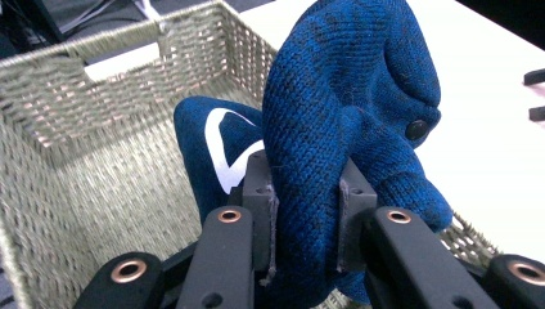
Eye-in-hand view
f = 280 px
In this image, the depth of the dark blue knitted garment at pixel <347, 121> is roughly 10.1 cm.
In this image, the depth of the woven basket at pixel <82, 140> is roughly 34.0 cm.
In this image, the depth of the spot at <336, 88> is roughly 9.6 cm.
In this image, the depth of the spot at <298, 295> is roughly 8.3 cm.
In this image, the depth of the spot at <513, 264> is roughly 5.6 cm.
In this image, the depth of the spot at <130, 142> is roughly 34.5 cm.
